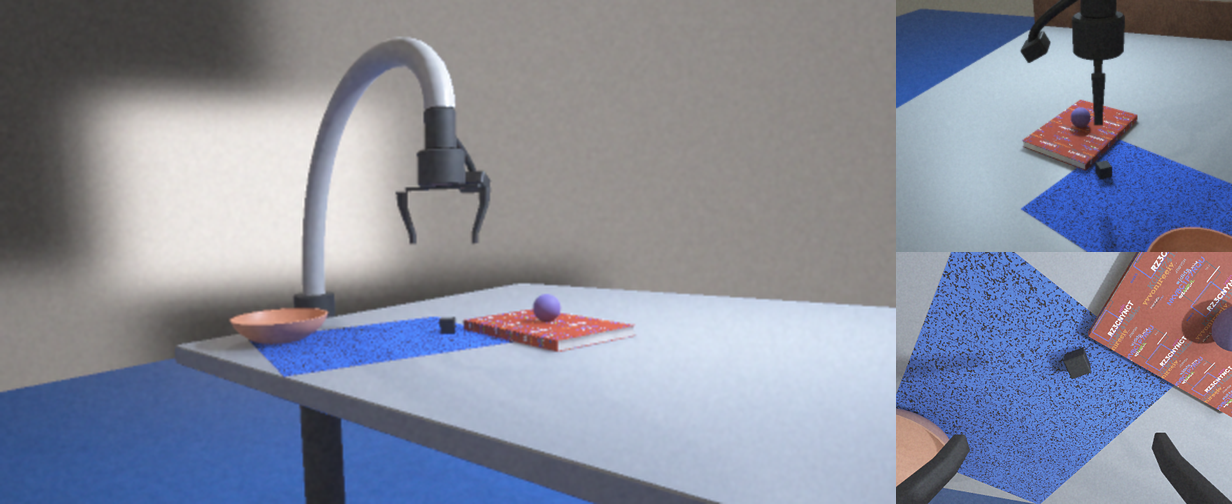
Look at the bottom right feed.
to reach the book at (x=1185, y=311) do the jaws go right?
yes
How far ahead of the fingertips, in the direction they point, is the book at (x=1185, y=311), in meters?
0.124 meters
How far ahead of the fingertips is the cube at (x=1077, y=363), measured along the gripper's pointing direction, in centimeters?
11.8 centimeters
